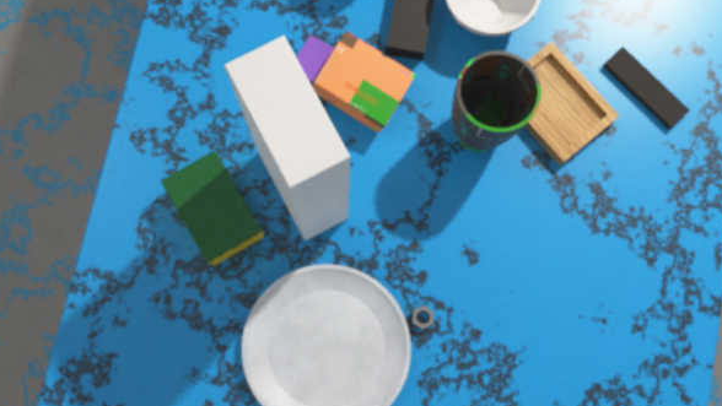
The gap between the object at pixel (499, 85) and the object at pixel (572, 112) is 0.9 cm.
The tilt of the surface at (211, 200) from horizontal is 0 degrees.
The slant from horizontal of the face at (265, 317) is 25 degrees.
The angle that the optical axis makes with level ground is 79 degrees.
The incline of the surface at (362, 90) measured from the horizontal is 10 degrees.
